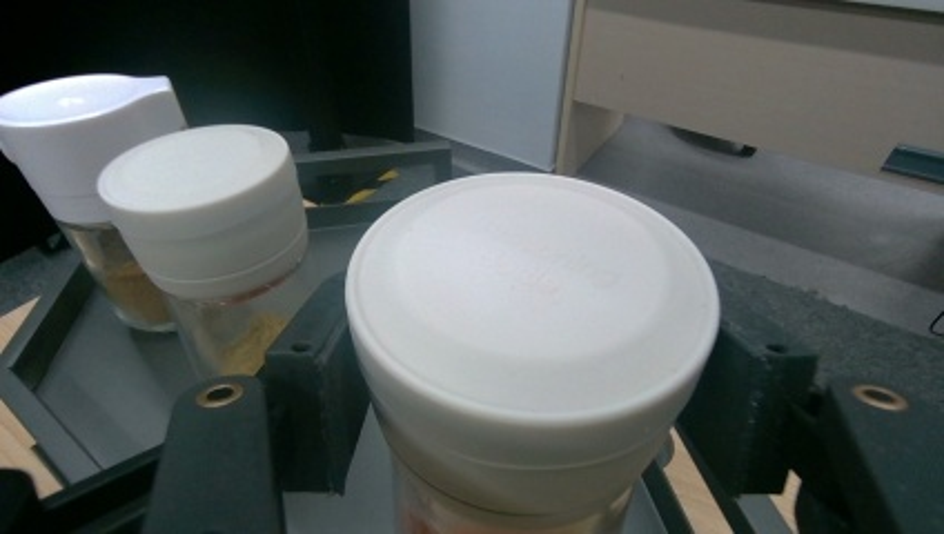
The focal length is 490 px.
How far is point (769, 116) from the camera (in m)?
1.214
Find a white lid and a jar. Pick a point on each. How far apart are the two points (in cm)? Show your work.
White lid: pixel (199, 190), depth ≈ 13.7 cm
Jar: pixel (533, 294), depth ≈ 7.3 cm
Difference in the image plane ≈ 9.1 cm
Depth difference = 13.7 − 7.3 = 6.4 cm
Distance = √(difference in the image plane² + depth difference²) = √(9.1² + 6.4²) = 11.1 cm
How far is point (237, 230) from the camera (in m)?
0.140
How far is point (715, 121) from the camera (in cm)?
129.3
